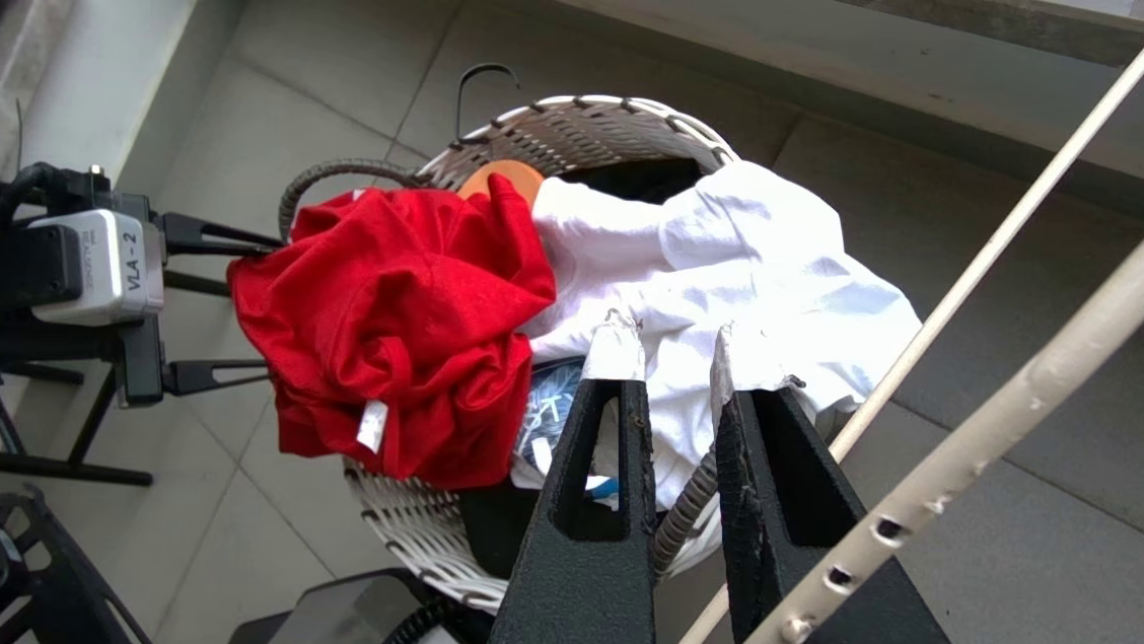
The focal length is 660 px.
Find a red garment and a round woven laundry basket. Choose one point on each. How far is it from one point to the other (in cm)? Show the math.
Red garment: pixel (382, 310), depth ≈ 37.7 cm
Round woven laundry basket: pixel (572, 133), depth ≈ 47.0 cm
Difference in the image plane ≈ 16.9 cm
Depth difference = 47.0 - 37.7 = 9.3 cm
Total distance = √(difference in the image plane² + depth difference²) = √(16.9² + 9.3²) = 19.3 cm
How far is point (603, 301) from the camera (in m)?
0.396
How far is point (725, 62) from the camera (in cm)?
71.6
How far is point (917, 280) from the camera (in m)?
0.642
